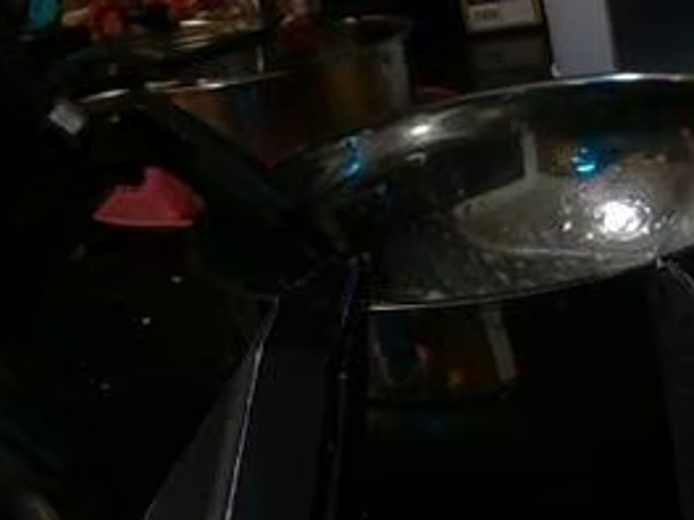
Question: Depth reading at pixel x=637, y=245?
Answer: 29.1 cm

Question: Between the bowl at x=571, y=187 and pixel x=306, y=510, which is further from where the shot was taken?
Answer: the bowl at x=571, y=187

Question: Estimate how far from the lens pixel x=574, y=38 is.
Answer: 56.2 cm

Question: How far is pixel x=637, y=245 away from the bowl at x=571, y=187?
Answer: 2.9 cm

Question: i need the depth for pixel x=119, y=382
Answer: 37.4 cm

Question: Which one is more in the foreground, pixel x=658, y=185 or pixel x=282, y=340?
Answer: pixel x=282, y=340

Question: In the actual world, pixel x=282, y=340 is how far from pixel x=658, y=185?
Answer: 22.6 cm

